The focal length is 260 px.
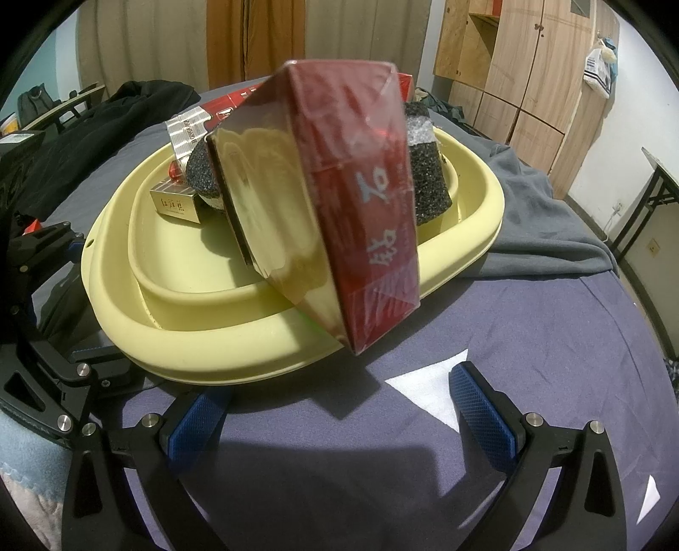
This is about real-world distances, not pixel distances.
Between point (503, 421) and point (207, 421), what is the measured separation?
100 millimetres

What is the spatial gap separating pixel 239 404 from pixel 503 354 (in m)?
0.123

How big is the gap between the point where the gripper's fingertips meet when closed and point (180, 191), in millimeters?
144

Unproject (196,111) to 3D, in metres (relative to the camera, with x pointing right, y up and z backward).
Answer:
(-0.104, 0.127, -0.136)

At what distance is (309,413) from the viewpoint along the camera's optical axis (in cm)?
9.6

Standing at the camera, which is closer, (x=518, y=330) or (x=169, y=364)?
(x=169, y=364)

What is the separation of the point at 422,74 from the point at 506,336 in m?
2.349

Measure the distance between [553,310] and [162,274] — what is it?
0.773ft

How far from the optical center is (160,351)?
0.068 meters

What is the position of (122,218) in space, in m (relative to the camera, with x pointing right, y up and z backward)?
(-0.155, 0.050, -0.134)

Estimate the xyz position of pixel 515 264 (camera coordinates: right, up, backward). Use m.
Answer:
(0.111, 0.015, -0.140)

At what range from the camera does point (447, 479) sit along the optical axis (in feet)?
0.250

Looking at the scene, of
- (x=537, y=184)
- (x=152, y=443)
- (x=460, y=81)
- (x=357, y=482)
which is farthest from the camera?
(x=460, y=81)

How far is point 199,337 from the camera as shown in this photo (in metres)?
0.071

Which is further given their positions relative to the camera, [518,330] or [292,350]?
[518,330]

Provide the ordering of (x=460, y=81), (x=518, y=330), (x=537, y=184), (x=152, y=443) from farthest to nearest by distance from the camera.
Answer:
(x=460, y=81)
(x=537, y=184)
(x=518, y=330)
(x=152, y=443)

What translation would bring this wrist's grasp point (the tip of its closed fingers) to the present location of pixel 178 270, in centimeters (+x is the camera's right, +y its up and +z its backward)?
(-9.6, 4.7, -0.4)

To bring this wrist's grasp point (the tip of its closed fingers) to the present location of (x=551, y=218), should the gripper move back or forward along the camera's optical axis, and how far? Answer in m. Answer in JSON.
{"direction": "forward", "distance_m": 0.053}

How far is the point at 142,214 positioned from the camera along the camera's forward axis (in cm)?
14.6

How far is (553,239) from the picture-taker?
0.142 metres

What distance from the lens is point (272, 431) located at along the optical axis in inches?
3.55

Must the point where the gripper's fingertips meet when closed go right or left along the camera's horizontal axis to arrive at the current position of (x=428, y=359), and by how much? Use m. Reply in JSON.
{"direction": "right", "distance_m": 0.038}

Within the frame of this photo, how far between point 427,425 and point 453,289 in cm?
7.6

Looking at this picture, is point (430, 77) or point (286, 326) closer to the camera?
point (286, 326)

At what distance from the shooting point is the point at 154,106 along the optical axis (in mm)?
367

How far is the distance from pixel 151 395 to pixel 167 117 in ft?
2.093

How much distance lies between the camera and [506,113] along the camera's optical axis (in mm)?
1219
